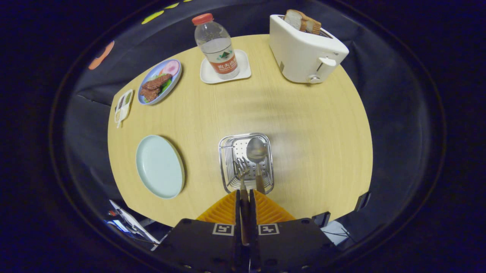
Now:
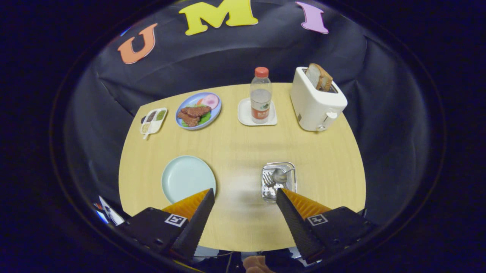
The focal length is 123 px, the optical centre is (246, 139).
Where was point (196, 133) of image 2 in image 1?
[158, 106]
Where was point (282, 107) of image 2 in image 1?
[258, 57]
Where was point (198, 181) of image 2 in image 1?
[165, 160]
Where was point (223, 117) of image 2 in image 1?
[185, 81]
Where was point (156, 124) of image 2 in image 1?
[125, 108]
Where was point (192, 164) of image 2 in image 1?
[158, 143]
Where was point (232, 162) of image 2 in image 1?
[198, 133]
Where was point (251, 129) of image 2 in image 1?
[217, 88]
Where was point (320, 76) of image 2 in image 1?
[302, 19]
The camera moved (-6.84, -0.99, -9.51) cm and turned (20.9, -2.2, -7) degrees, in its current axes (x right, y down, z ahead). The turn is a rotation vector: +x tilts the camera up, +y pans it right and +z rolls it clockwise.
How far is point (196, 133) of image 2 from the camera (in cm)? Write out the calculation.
In image 1: (158, 106)
Lens distortion: too large to triangulate
Depth ≈ 43.4 cm
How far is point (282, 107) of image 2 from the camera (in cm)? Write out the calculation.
In image 1: (258, 57)
Lens distortion: too large to triangulate
Depth ≈ 46.6 cm
